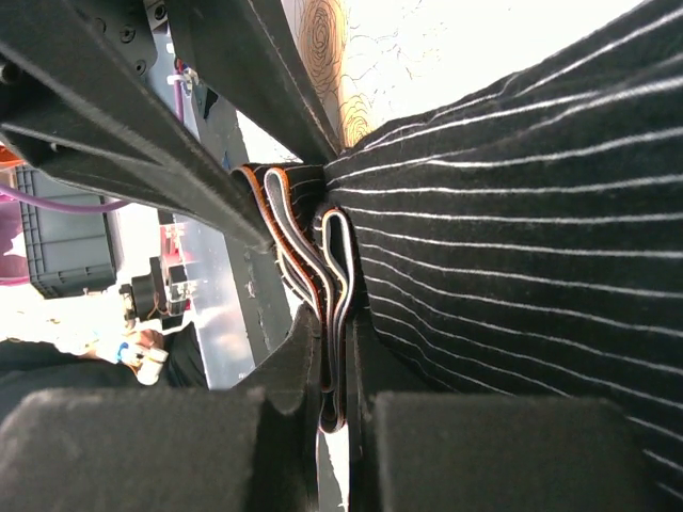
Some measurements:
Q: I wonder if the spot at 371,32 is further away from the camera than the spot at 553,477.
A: yes
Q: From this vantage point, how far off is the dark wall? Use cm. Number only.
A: not found
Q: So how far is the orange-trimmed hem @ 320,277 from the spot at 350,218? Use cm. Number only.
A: 2.0
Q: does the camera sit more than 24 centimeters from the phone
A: no phone visible
